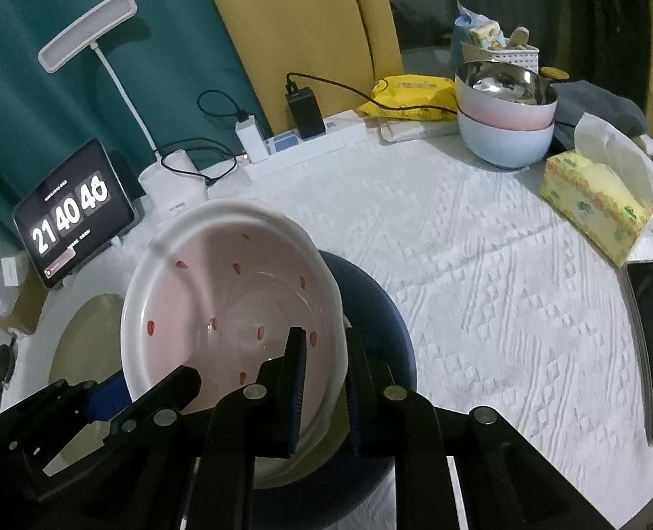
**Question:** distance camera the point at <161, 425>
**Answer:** It's 62 mm away.

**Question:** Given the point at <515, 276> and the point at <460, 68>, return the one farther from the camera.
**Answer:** The point at <460, 68>, by depth.

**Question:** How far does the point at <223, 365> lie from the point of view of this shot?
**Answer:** Roughly 154 mm.

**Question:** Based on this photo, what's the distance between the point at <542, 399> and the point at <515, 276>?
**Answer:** About 104 mm apart.

